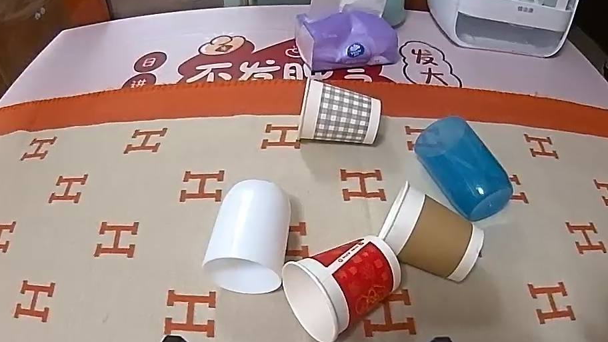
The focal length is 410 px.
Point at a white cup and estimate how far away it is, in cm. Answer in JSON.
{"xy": [247, 243], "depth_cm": 33.5}
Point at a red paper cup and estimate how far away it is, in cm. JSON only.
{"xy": [333, 288], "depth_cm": 30.1}
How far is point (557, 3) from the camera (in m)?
0.558
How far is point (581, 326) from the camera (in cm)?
34.9
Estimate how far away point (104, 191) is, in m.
0.441
